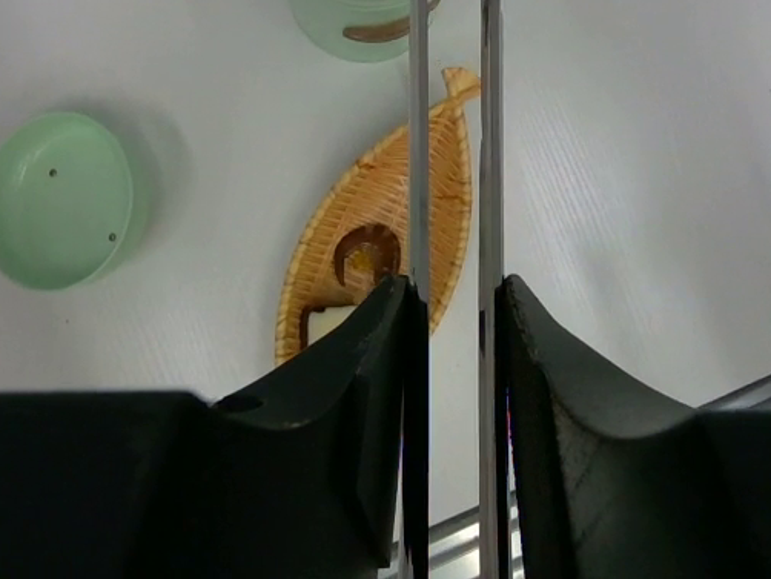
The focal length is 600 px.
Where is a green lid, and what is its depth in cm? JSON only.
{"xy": [57, 195], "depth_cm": 39.6}
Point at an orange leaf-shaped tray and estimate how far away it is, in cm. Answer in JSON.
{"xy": [367, 197], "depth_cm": 41.4}
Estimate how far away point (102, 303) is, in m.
0.41
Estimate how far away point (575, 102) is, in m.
0.45
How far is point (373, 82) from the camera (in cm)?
42.7
